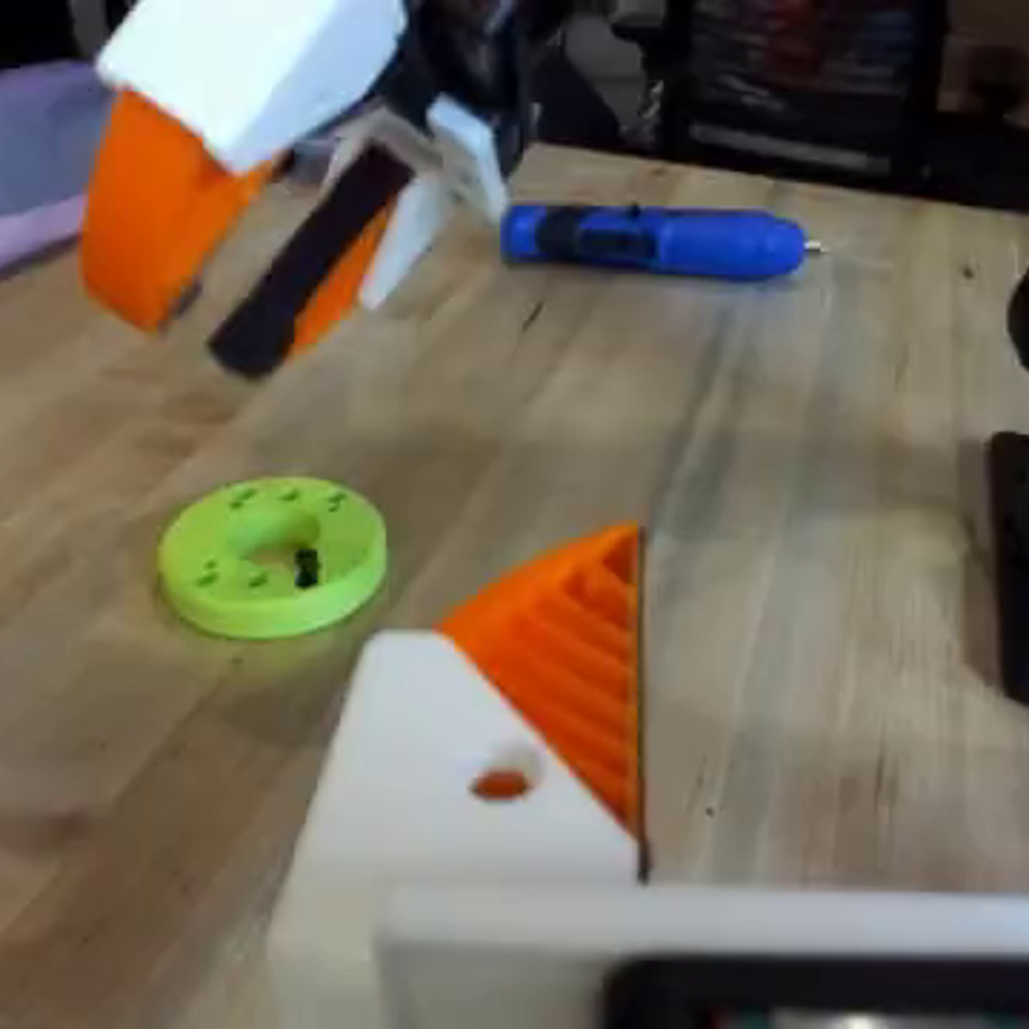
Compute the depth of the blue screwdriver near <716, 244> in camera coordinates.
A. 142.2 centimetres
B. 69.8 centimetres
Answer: B
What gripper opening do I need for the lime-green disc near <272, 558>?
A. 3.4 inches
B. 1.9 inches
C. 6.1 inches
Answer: A
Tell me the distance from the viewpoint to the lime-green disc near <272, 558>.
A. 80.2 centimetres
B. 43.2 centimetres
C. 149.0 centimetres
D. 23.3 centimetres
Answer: B
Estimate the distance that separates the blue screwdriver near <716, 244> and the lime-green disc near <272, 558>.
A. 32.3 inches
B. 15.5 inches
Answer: B
